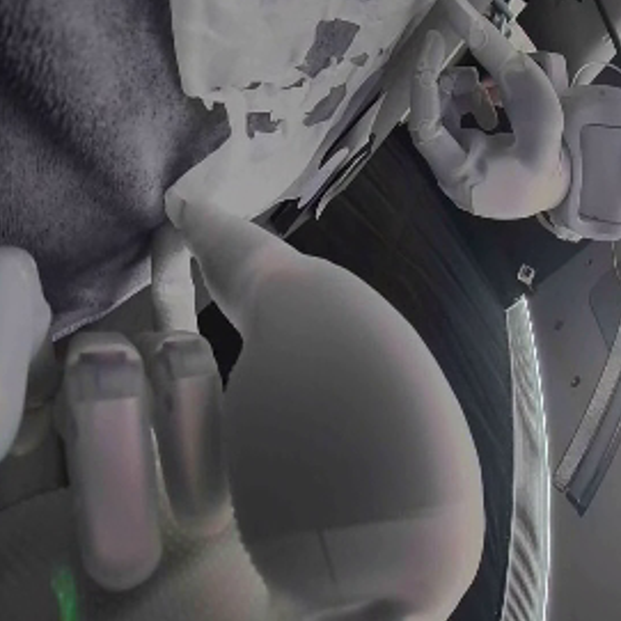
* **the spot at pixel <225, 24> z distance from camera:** 7.3 centimetres.
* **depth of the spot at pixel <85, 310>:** 12.1 centimetres.
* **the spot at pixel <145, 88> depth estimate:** 6.7 centimetres.
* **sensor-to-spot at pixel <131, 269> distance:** 13.6 centimetres.
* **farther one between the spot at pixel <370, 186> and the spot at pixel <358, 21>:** The spot at pixel <370, 186>.
